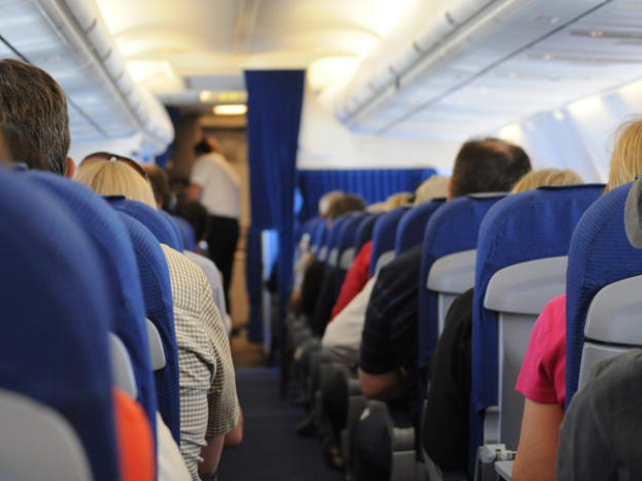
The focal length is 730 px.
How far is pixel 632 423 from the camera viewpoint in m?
1.00

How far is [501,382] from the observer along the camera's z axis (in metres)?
2.19

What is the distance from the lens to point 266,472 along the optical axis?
15.3ft

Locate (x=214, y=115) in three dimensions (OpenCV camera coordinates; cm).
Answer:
(-168, -198, 1157)

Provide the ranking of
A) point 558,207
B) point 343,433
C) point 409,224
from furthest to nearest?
1. point 343,433
2. point 409,224
3. point 558,207

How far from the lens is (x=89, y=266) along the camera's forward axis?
62 centimetres

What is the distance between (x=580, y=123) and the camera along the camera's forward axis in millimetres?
6819

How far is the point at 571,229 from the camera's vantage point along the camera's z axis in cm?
209

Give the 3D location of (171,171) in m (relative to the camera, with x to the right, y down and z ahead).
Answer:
(-2.37, -1.10, 11.61)

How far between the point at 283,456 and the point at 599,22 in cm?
335

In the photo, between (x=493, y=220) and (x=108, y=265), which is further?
(x=493, y=220)

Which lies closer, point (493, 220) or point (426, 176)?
point (493, 220)

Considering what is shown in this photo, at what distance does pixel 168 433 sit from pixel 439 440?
143 centimetres

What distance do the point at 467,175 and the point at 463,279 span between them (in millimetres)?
537

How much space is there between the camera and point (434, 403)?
2.42 metres

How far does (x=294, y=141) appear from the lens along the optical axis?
8.75 metres

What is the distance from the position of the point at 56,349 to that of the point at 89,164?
72.1 inches

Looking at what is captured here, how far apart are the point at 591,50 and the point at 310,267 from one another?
261 cm

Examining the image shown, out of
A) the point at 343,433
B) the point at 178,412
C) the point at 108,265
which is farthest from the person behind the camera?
the point at 343,433

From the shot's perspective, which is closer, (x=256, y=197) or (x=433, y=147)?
(x=256, y=197)

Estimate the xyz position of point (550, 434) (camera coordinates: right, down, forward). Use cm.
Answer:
(54, 46, 173)

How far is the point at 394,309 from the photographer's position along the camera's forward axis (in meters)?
3.04

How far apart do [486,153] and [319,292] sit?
3080mm
